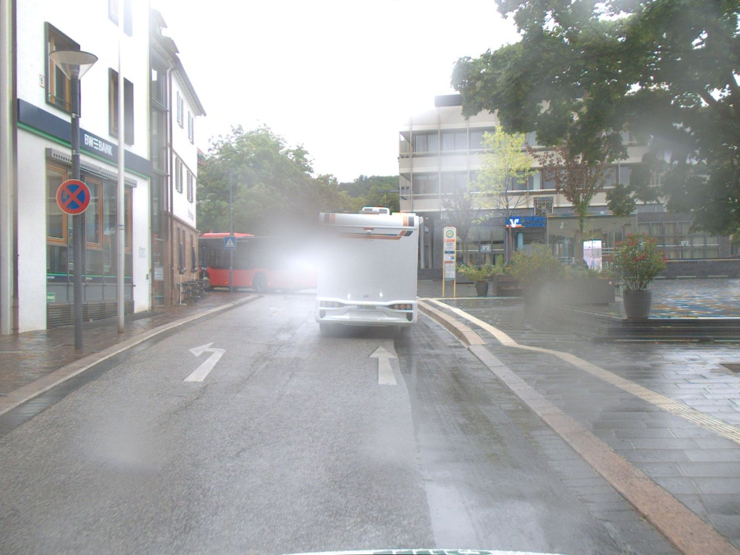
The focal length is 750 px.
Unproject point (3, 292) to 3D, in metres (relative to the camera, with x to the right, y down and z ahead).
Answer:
(-7.61, 0.29, 15.77)

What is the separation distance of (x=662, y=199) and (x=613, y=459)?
6567mm

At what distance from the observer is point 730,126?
32.4 feet

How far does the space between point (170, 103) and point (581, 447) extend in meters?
24.5

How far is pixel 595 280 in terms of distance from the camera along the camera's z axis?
22.2m

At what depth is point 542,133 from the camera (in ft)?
43.9

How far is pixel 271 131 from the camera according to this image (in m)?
73.1

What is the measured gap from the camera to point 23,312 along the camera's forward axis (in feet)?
53.4

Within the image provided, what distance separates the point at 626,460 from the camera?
5.90 m

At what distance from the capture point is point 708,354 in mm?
12400

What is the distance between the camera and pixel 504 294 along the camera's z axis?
109ft

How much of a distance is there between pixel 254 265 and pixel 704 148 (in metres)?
29.8

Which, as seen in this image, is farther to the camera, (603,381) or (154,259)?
(154,259)

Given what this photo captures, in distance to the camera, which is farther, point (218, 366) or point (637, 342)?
point (637, 342)

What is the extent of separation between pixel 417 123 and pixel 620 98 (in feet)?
177

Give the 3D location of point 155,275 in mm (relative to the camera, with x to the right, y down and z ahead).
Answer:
(-6837, -55, 24048)

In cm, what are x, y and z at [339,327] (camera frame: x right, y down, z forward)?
(-65, 103, 1605)

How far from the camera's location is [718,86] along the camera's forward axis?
10.7 meters

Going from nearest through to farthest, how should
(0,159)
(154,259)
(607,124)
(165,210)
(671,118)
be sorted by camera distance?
(671,118) → (607,124) → (0,159) → (154,259) → (165,210)

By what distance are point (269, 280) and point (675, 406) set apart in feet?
106

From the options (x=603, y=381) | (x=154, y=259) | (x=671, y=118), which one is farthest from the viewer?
(x=154, y=259)

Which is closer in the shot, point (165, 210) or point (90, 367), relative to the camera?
point (90, 367)

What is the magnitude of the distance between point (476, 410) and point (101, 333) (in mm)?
10506
